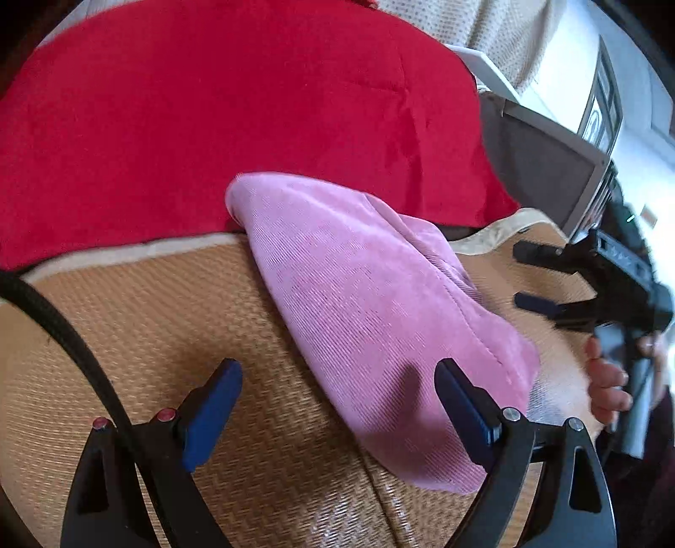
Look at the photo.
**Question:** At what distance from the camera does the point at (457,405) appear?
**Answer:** The camera is 3.5 inches from the point at (457,405).

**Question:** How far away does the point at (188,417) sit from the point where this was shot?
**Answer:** About 2.7 inches.

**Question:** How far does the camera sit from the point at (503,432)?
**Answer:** 2.5 inches from the camera.

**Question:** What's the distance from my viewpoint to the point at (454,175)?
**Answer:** 20.3 inches, roughly.

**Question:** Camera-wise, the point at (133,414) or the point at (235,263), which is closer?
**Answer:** the point at (133,414)

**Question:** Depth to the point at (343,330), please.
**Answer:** Somewhere near 7.3 inches.

